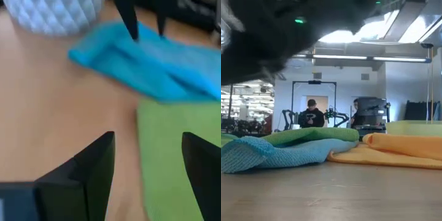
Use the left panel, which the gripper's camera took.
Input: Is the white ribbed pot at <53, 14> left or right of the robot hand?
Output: left
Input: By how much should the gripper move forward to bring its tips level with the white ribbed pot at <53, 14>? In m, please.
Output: I'd say 0.158 m.
